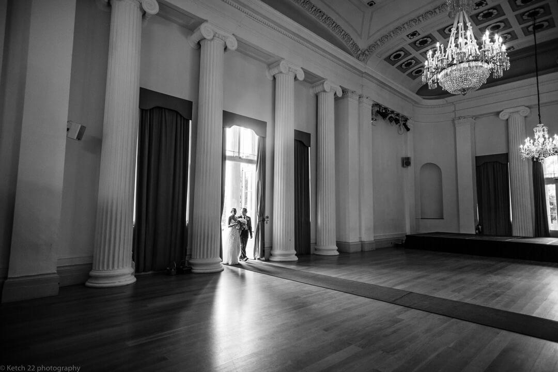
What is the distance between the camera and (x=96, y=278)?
4641 mm

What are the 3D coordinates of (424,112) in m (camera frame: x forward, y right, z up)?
(12.70, 5.99, 3.01)

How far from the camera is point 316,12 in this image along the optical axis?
816 centimetres

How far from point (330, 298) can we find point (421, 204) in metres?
10.0

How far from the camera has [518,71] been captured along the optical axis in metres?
10.8

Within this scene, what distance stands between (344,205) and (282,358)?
709cm

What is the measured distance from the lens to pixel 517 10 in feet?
27.6

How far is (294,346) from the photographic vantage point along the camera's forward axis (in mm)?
2680

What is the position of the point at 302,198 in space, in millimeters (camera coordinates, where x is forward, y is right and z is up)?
(8453, 645, -333)

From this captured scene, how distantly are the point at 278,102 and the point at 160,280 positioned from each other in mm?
4924

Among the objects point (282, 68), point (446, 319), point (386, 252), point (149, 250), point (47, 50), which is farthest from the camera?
point (386, 252)

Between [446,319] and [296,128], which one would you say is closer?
[446,319]

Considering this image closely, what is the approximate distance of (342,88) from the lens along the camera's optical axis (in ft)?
30.9

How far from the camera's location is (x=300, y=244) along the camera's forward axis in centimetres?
834

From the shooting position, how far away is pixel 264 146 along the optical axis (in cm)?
772

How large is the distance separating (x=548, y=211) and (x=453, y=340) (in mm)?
10222

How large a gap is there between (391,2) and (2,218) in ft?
31.8

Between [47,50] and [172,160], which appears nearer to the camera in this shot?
[47,50]

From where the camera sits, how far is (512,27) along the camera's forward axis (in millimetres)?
9172

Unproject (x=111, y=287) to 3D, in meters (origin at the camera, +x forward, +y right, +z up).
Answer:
(4.58, -2.49, -1.50)

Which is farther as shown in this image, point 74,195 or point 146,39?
point 146,39

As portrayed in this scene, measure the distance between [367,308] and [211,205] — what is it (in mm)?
3411

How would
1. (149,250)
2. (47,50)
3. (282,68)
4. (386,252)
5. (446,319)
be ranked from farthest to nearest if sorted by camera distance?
(386,252) > (282,68) > (149,250) > (47,50) > (446,319)
